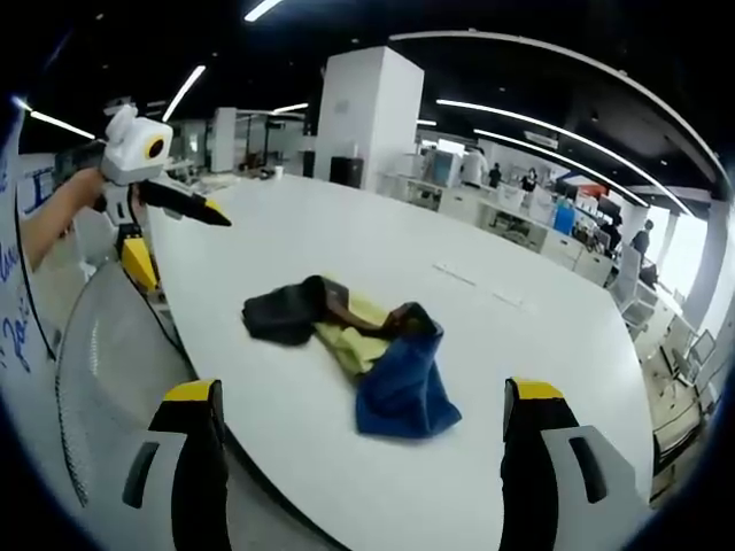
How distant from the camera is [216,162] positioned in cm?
559.9

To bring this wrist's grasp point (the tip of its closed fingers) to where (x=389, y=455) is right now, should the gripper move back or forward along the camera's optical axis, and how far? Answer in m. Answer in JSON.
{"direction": "forward", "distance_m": 0.079}

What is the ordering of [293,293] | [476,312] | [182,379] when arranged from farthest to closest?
[476,312], [293,293], [182,379]

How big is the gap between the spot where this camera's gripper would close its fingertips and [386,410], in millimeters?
152

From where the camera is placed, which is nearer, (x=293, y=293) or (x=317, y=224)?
(x=293, y=293)

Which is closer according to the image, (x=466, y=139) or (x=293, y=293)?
(x=293, y=293)

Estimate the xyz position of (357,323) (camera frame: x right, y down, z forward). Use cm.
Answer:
(-0.8, 6.6, 34.0)

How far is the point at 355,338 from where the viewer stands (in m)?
0.317

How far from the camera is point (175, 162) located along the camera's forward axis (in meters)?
3.892

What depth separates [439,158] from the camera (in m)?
2.264

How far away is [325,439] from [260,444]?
0.072m

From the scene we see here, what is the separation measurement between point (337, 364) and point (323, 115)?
3.588 m

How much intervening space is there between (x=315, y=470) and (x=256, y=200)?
109.4cm

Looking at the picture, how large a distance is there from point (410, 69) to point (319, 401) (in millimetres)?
3788

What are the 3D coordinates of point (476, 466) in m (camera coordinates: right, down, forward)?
(0.127, 0.214, 0.188)

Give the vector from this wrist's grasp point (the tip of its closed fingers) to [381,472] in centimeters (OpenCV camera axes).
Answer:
(0.8, 14.4, 6.0)

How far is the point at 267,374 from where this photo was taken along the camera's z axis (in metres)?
0.278

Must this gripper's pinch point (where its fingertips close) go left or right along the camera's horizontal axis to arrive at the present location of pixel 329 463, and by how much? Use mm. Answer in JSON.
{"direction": "left", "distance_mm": 46}

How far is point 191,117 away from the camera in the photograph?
431.8cm

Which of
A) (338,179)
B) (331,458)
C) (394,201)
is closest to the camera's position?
(331,458)

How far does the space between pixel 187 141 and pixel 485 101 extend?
24.288ft

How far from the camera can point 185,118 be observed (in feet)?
13.830

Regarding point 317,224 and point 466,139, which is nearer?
point 317,224

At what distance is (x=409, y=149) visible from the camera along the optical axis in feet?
10.432

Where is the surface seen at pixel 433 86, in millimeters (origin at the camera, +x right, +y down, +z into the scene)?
(1376, -3714, 3536)

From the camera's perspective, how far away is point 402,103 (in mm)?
2657

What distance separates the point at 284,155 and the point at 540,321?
7085 mm
